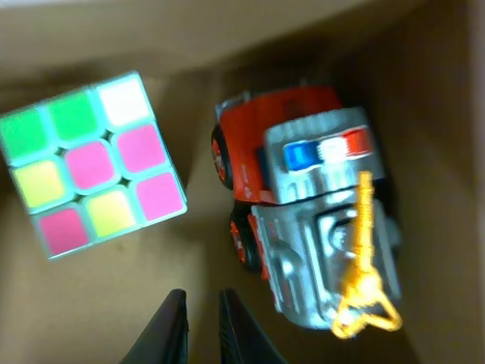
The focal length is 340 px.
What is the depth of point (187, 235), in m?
0.191
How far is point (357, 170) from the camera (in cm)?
12.1
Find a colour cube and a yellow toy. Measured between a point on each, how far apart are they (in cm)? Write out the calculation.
Colour cube: at (97, 183), depth ≈ 13.3 cm
Yellow toy: at (363, 294), depth ≈ 11.4 cm
Gap in the image plane ≈ 10.4 cm
Depth gap = 13.3 − 11.4 = 1.9 cm
Distance = √(gap in the image plane² + depth gap²) = √(10.4² + 1.9²) = 10.6 cm
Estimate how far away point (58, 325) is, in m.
0.189
